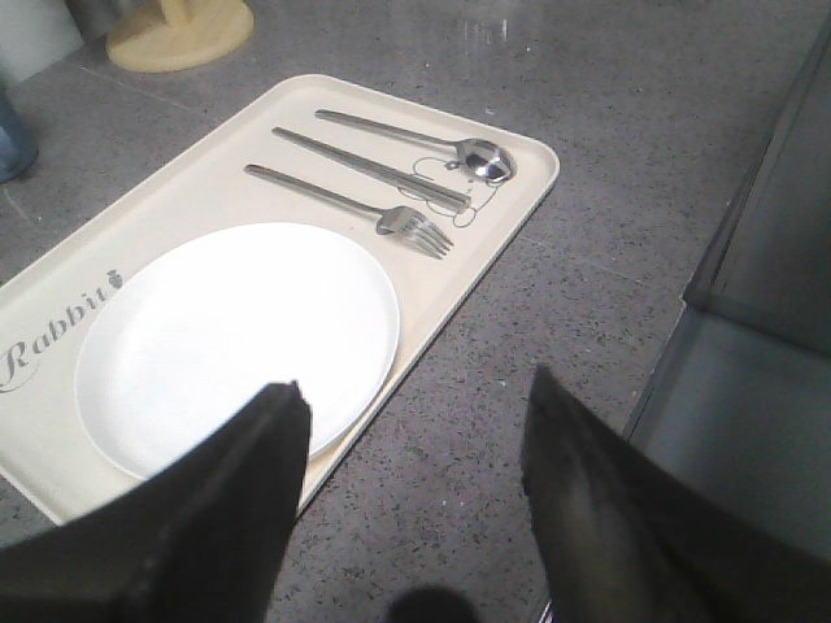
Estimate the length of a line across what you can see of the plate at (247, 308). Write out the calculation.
Real size ~ 18.1 cm
Opposite edges: (77, 367), (398, 324)
Size in the image = sqrt((398 - 77)**2 + (367 - 324)**2) = 324 px
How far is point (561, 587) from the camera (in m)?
0.101
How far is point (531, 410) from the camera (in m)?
0.119
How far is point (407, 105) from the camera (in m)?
0.522
